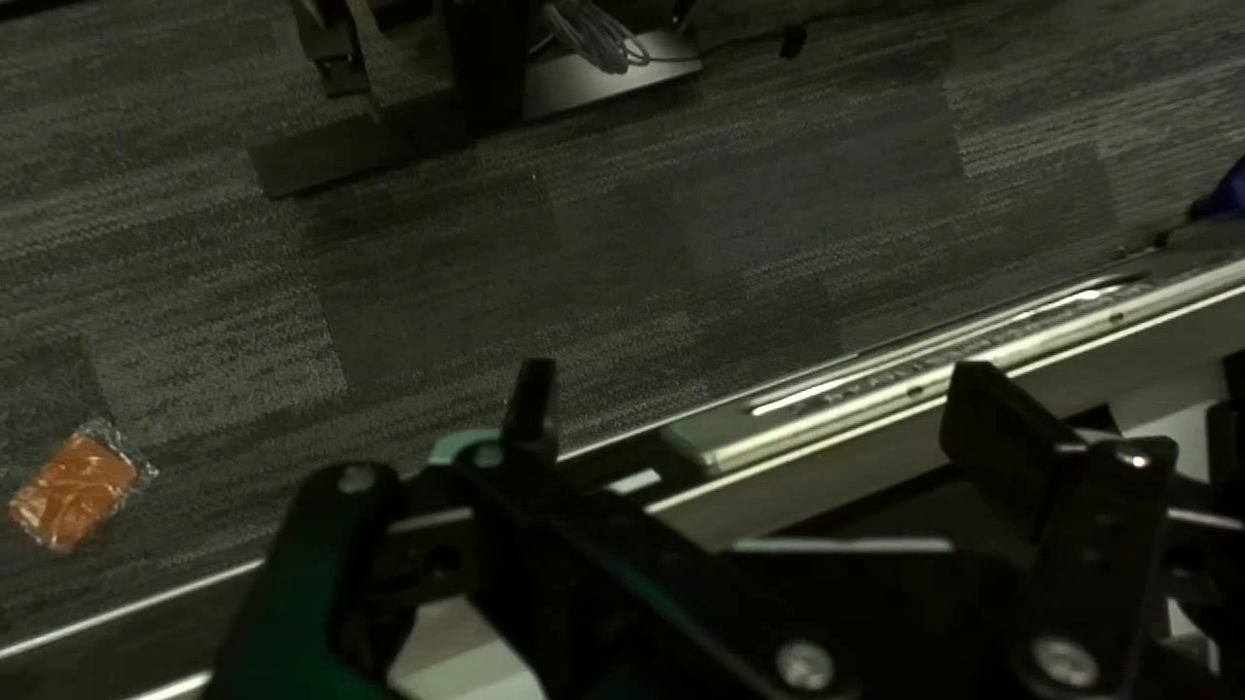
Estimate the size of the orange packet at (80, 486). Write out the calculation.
True span ≈ 19.1 cm
Endpoints: (30, 536), (126, 442)
Apparent span = √((126 - 30)² + (536 - 442)²) = 134 px
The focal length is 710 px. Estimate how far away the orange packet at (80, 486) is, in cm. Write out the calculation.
Distance = focal length × true span / apparent span = 710 × 19.1 / 134 = 101.2 cm
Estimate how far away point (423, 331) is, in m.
1.129
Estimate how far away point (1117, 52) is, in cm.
129.6
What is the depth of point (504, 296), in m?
1.146
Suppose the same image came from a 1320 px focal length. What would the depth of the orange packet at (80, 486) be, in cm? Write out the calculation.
Distance = focal length × true span / apparent span = 1320 × 19.1 / 134 = 188.1 cm
